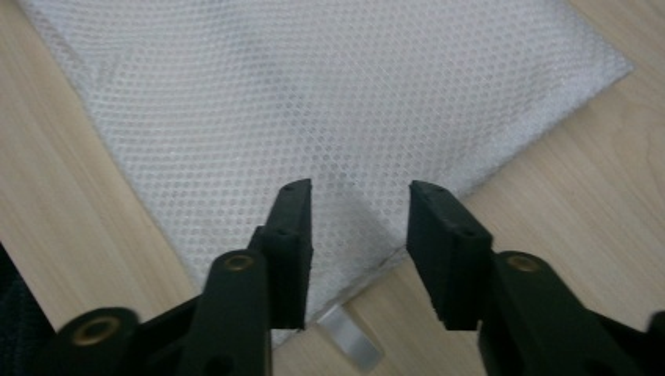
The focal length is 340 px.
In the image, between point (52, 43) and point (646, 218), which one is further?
point (52, 43)

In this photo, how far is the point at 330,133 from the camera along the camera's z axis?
14.8 cm

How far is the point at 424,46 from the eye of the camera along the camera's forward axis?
15.1 centimetres

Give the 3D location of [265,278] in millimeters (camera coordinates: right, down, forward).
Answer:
(-13, 18, 67)

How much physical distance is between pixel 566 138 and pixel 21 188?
246mm

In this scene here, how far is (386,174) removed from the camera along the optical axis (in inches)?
5.66

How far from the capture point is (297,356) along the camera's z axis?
139mm

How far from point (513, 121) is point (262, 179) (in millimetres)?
110

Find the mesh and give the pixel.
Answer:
[330, 101]

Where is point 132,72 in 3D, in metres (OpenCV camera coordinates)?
(-0.094, -0.054, 0.159)

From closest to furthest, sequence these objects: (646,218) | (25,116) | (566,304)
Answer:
(566,304) < (646,218) < (25,116)

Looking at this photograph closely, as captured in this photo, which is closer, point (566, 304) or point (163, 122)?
point (566, 304)

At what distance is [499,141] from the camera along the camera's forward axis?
5.61 inches

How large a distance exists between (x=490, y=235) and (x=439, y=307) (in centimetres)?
2.1

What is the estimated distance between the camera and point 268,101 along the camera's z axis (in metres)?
0.153

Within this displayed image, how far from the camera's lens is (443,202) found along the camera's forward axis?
0.282 feet

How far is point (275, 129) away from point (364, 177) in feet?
0.147

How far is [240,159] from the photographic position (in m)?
0.150
